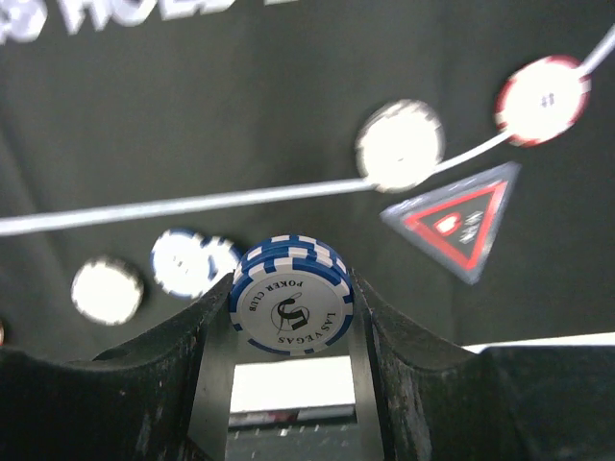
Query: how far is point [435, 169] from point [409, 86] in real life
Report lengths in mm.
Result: 46mm
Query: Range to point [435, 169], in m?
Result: 0.205m
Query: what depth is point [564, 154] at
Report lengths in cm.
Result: 20.3cm
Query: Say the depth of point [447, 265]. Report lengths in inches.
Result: 9.1in
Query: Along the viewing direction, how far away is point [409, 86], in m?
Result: 0.188m
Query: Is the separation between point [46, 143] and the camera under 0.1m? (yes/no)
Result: no
